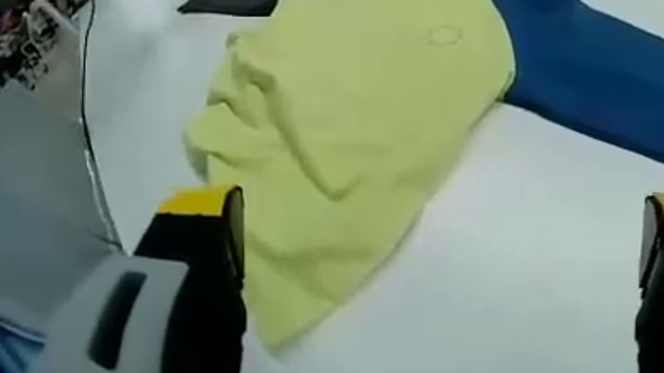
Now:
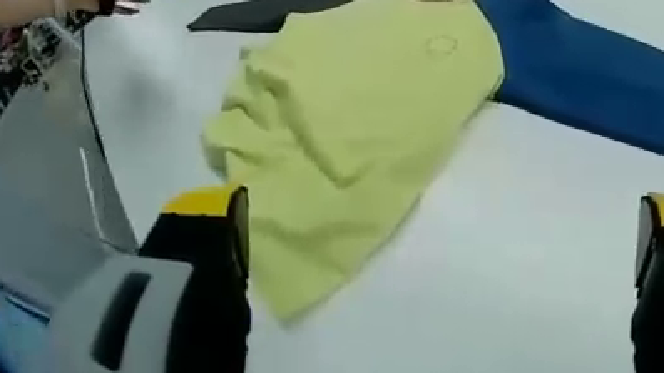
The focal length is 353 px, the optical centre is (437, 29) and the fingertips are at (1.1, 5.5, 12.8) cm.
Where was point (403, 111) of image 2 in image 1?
[402, 111]
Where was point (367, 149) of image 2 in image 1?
[361, 156]
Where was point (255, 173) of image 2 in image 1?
[240, 178]
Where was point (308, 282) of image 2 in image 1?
[297, 305]
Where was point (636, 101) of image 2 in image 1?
[654, 105]
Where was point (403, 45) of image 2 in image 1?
[404, 34]
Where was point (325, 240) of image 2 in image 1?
[312, 263]
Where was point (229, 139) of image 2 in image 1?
[211, 142]
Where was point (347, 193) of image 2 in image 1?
[339, 206]
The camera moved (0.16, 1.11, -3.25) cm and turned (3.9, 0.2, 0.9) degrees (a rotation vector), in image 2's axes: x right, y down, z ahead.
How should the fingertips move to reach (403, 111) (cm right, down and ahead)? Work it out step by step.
Match in image 1: (402, 111)
Lens distortion: small
With the camera's turn undone = (402, 111) rotated by (-3.9, -0.2, -0.9) degrees = (402, 137)
Parallax in y = 137 - 111 = 26 px
Pixels from centre = 137 - 29 = 108 px
Depth = (focal length * move down - pixels from centre * move ahead) / parallax = (353 * 1.11 - 108 * (-3.25)) / 26 = (391.83 - (-351)) / 26 = 742.83 / 26 = 28.6 cm
Right of the camera = (x - centre x) * depth / focal length = (403 - 437) * 28.6 / 353 = -2.8 cm
Down from the camera = (y - centre y) * depth / focal length = (111 - 29) * 28.6 / 353 = 6.6 cm
Offset = (right, down, depth) - fingertips = (-2.8, 6.6, 28.6) - (1.1, 5.5, 12.8) = (-3.9, 1.1, 15.8) cm
Between the fingers? no
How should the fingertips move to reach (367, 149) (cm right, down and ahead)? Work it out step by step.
Match in image 1: (361, 156)
Lens distortion: small
With the camera's turn undone = (361, 156) rotated by (-3.9, -0.2, -0.9) degrees = (360, 185)
Parallax in y = 185 - 149 = 36 px
Pixels from centre = 185 - 29 = 156 px
Depth = (focal length * move down - pixels from centre * move ahead) / parallax = (353 * 1.11 - 156 * (-3.25)) / 36 = (391.83 - (-507)) / 36 = 898.83 / 36 = 25.0 cm
Right of the camera ~ -5.3 cm
Down from the camera ~ 9.0 cm
Offset = (right, down, depth) - fingertips = (-5.3, 9.0, 25.0) - (1.1, 5.5, 12.8) = (-6.4, 3.5, 12.2) cm
Between the fingers? no
